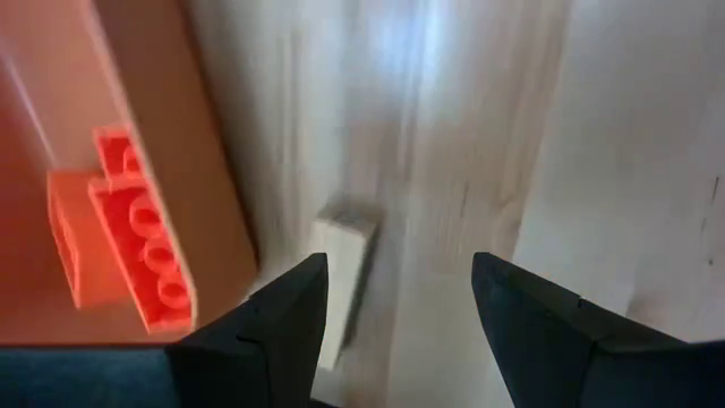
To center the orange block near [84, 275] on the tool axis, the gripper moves 135 mm to the left and 28 mm down.
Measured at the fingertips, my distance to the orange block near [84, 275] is 145 mm.
